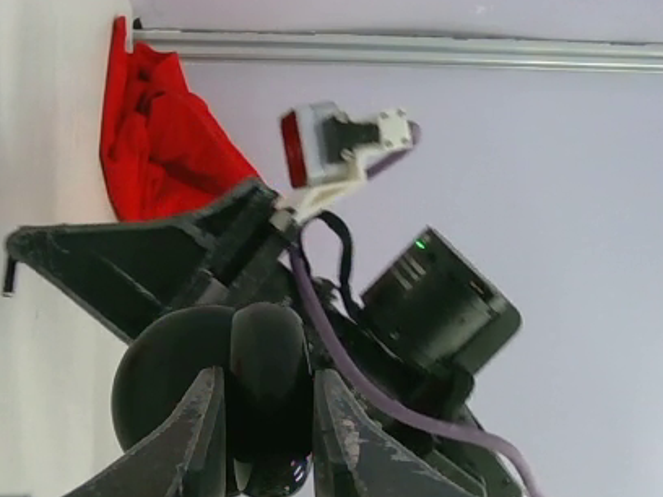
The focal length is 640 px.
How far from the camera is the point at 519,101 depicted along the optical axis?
928 mm

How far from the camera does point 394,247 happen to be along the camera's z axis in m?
0.88

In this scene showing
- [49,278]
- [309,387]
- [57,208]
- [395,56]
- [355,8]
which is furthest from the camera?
[395,56]

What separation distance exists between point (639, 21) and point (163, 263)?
2.719 feet

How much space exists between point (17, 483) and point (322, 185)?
0.808 feet

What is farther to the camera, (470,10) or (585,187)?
(585,187)

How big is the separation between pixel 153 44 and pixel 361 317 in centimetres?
65.6

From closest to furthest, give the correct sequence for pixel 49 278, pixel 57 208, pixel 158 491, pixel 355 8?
pixel 158 491 < pixel 49 278 < pixel 57 208 < pixel 355 8

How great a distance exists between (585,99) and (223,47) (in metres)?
0.51

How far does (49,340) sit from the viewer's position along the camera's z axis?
42.0 cm

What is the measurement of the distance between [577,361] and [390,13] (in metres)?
0.53

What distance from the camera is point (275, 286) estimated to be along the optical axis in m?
0.31

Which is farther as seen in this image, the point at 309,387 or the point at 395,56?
the point at 395,56

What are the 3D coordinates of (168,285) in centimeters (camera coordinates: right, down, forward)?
(-7.8, 1.7, 29.7)

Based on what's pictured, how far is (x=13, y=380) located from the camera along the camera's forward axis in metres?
0.35

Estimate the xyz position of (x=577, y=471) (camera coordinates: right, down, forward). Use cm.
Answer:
(33.8, 30.8, 87.6)

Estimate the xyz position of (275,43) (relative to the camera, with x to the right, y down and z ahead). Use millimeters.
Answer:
(-77, -275, 871)

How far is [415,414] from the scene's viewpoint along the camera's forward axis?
1.034ft

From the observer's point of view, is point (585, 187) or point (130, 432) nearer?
point (130, 432)

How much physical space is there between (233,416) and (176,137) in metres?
0.58

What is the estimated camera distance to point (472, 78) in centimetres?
92.1

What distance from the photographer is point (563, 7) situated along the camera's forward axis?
84.6 cm

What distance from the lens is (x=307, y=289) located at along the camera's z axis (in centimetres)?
31.7
